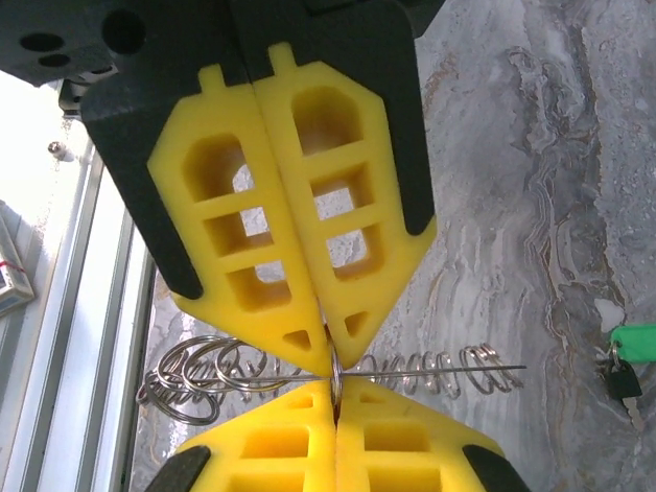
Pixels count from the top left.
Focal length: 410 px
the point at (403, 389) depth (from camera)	9 in
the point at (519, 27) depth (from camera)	14 in
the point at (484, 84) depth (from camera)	13 in
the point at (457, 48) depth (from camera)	13 in
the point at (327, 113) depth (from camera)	3 in
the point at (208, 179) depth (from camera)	3 in
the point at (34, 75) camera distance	3 in
